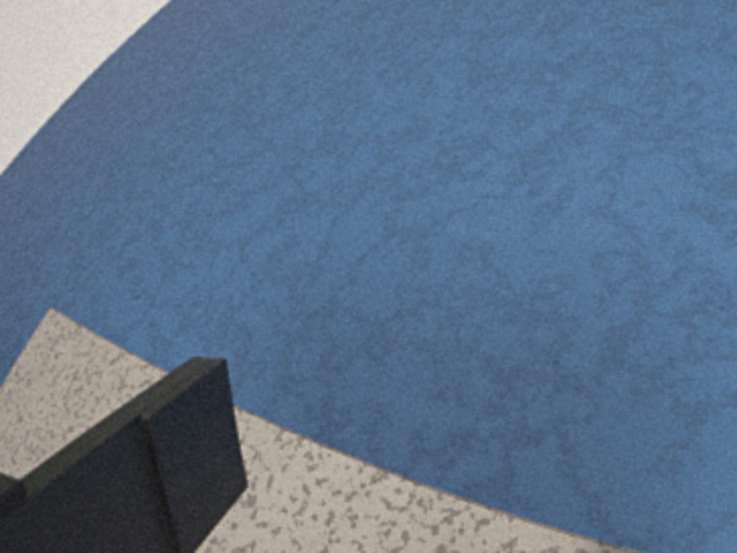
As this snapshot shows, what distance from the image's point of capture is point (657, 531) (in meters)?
0.893

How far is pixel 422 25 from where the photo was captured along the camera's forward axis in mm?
2352

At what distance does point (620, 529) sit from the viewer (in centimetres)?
92.8

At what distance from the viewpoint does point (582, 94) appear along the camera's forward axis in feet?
5.429

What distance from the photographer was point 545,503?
3.356ft

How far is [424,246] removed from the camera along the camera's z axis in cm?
155.7

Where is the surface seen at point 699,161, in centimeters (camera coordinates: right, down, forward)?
(77.4, -27.7, 131.2)

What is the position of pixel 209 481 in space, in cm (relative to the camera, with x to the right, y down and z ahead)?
(-2.6, 3.1, 9.2)

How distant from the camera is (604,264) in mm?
1269

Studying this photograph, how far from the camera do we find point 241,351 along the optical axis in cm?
163.5

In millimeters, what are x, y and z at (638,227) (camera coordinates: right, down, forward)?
(592, -107, 1282)

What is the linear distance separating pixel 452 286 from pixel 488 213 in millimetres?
226

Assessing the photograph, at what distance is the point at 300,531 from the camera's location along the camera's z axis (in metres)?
0.325
